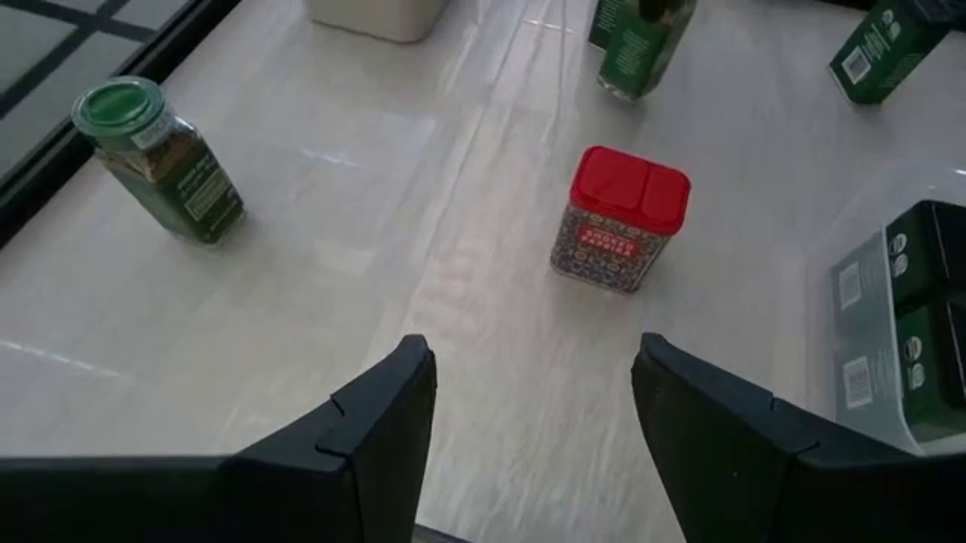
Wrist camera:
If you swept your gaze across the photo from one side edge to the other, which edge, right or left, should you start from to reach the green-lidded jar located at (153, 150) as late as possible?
Right
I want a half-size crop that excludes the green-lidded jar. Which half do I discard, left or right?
Left
